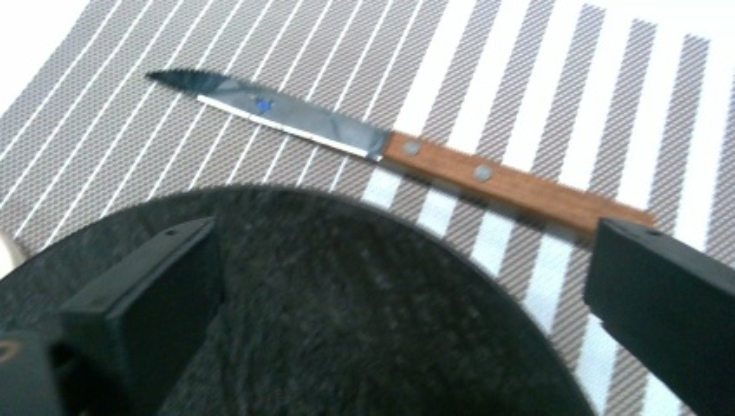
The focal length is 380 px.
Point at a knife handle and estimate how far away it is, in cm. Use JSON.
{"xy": [571, 207], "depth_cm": 13.0}
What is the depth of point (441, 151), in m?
0.14
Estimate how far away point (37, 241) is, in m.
0.14
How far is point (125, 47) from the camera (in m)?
0.17
